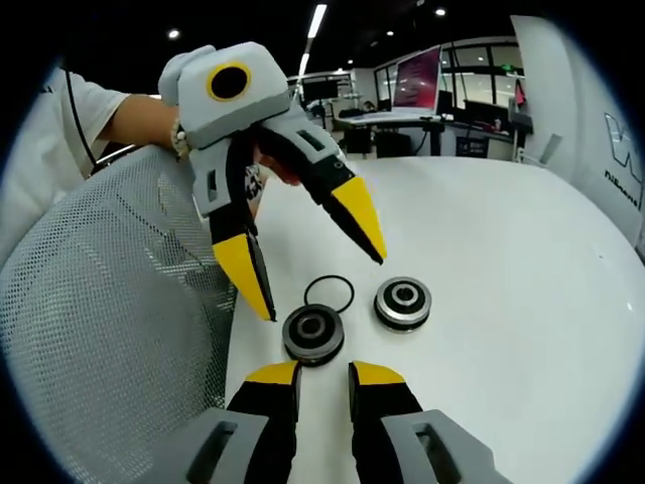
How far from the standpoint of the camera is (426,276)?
0.180 meters

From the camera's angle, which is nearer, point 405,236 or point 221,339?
point 221,339

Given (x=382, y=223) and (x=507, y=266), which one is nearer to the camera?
(x=507, y=266)

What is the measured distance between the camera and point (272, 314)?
0.350ft

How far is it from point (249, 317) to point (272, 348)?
4.0 centimetres

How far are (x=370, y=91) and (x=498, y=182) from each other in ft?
14.694

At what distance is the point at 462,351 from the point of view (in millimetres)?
121

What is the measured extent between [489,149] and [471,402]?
2.253 meters

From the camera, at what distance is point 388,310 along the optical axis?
0.141 metres

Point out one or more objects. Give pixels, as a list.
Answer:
- ring (330, 292)

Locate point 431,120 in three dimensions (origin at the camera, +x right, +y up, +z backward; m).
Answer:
(0.283, 0.361, -0.430)

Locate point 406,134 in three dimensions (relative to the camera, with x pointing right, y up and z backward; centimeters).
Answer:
(74.7, 111.8, -162.5)

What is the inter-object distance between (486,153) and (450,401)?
223.7cm

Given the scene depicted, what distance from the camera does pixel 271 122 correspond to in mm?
128

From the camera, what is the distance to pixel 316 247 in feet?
0.772

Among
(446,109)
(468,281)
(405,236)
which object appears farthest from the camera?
(446,109)

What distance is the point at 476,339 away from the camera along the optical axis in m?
0.125

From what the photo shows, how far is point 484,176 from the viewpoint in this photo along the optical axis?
1.171ft
